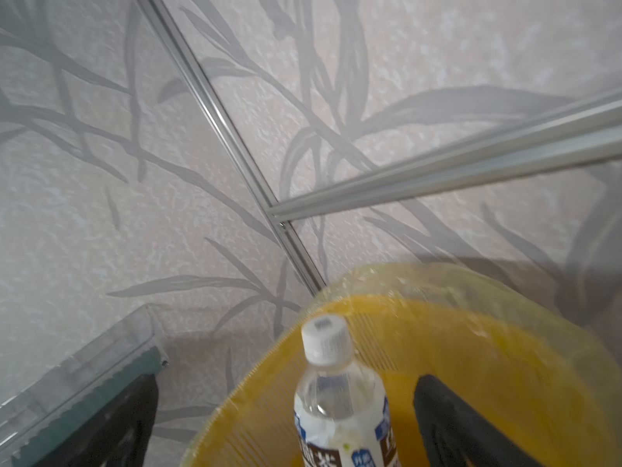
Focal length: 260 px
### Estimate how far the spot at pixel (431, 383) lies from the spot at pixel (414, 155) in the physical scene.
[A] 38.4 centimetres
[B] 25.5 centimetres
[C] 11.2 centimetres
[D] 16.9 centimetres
[B]

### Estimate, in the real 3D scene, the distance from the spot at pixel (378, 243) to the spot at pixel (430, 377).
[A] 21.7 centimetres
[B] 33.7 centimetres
[B]

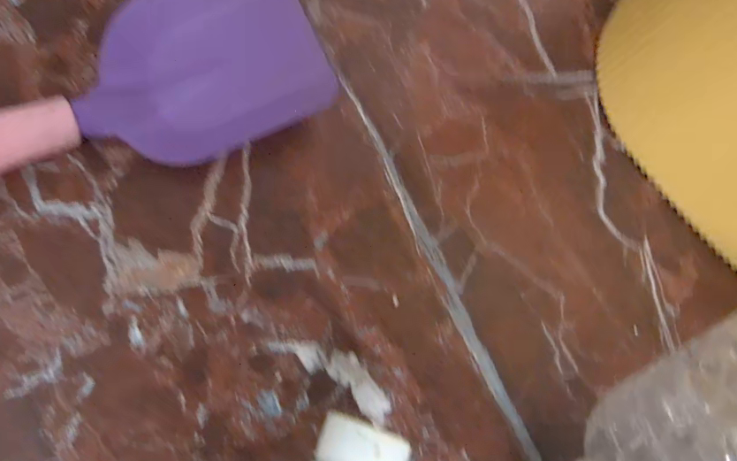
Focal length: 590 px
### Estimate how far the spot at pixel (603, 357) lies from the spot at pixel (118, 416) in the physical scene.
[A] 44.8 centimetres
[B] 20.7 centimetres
[B]

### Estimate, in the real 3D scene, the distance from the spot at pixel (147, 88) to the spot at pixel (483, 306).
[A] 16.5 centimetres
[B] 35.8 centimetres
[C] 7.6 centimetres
[A]

